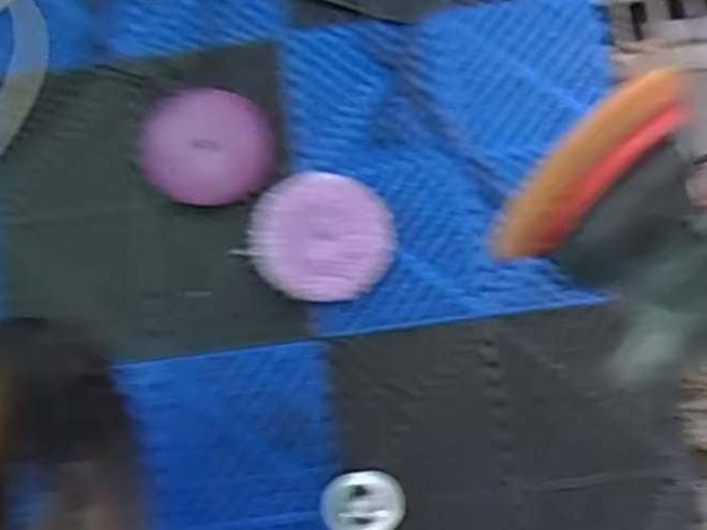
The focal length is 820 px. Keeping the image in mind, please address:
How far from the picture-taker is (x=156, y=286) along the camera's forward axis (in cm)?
100.3

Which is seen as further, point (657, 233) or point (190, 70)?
point (190, 70)

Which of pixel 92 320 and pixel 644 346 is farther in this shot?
pixel 92 320

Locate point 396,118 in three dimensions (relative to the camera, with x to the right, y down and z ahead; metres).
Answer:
(0.054, -0.183, 1.021)

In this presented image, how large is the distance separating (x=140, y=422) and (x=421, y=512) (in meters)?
0.344

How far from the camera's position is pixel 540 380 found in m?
0.959

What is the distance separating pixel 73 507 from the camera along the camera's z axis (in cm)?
80.7

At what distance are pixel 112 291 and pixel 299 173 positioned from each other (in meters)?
0.273

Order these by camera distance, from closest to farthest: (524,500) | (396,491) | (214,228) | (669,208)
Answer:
(669,208), (396,491), (524,500), (214,228)

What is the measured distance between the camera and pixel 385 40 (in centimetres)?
104.0

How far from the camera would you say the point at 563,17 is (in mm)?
1041

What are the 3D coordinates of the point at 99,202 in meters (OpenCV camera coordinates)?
(-0.322, -0.079, 1.030)

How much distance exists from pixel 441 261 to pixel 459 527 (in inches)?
12.06

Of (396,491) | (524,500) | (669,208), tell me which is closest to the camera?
(669,208)

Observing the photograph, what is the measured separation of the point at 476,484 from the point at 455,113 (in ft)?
1.473

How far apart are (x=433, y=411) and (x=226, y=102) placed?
461 millimetres

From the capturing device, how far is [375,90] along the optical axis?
3.379ft

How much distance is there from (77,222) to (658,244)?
776mm

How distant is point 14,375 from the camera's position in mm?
638

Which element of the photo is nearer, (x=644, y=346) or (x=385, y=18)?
(x=644, y=346)

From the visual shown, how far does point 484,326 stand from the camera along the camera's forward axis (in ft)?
3.177

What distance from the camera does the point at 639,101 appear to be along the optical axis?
0.444 meters

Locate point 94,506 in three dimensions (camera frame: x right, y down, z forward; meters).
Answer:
(-0.260, 0.243, 0.819)
